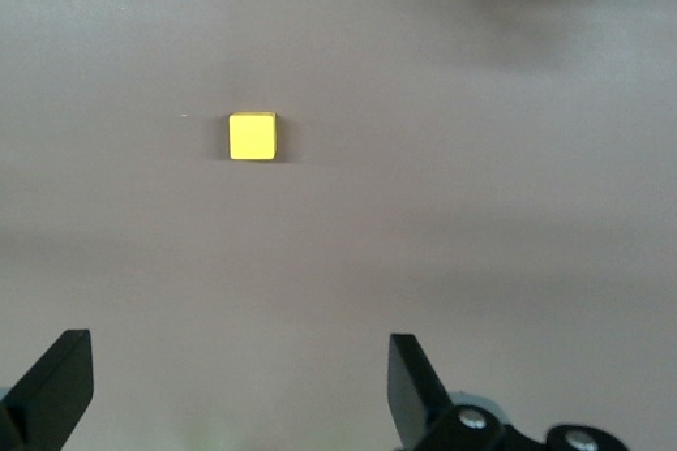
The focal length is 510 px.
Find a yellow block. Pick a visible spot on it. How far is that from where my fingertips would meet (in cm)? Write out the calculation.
Where the fingertips would meet: at (245, 346), depth ≈ 16.4 cm
Yellow block: at (251, 128), depth ≈ 56.5 cm
Ahead = object depth − fingertip depth = 56.5 − 16.4 = 40.1 cm
Right of the fingertips ≈ -2.0 cm
Down from the fingertips ≈ -9.8 cm
Distance = √(ahead² + right² + down²) = √(40.1² + (-2.0)² + (-9.8)²) = 41.3 cm
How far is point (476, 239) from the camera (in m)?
0.622
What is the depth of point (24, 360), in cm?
68.2
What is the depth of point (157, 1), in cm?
59.2
